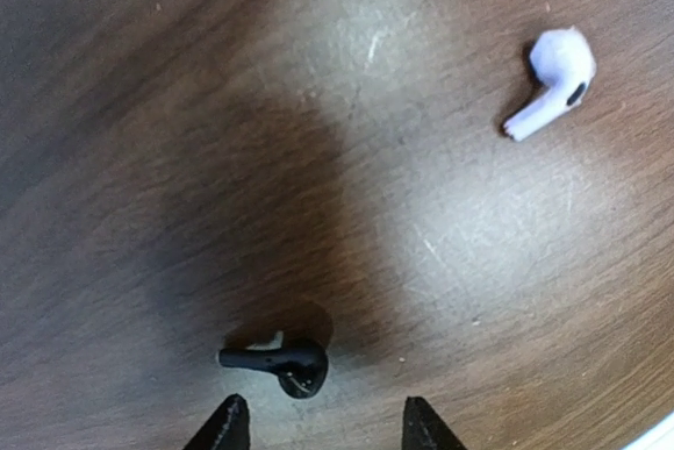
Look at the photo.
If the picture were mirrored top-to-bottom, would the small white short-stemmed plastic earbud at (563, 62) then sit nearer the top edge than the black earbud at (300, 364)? no
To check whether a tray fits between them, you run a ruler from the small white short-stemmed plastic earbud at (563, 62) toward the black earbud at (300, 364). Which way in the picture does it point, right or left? left
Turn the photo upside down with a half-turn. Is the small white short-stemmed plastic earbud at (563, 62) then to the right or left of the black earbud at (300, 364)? left
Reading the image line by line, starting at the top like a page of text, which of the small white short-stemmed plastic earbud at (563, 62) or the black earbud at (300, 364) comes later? the black earbud
